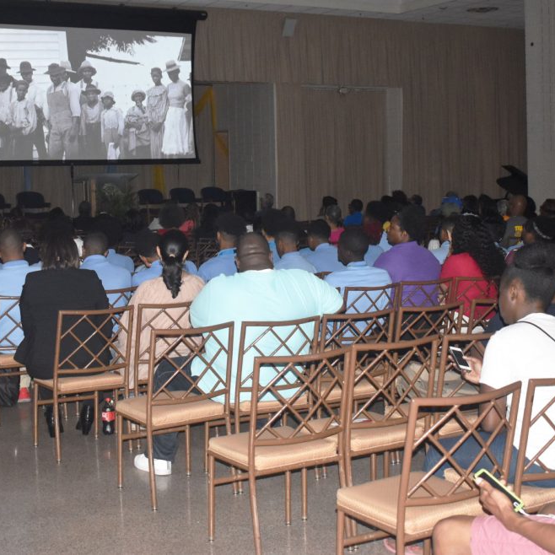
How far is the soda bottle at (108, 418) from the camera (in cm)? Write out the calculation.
Endpoints: (107, 397), (108, 434)
Actual span ≈ 20.1 cm
Span in pixels = √((108 - 107)² + (434 - 397)²) = 37 px
Focal length ≈ 950 px
Depth = focal length × actual span / span in pixels = 950 × 20.1 / 37 = 516.1 cm
